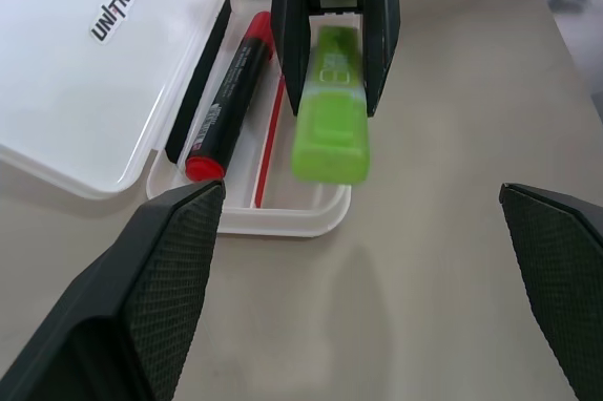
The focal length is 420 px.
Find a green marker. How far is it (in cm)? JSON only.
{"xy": [333, 107], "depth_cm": 15.4}
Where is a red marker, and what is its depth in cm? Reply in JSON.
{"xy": [230, 95], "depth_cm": 21.1}
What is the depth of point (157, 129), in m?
0.200
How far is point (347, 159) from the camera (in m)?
0.143
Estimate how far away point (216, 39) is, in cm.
25.2
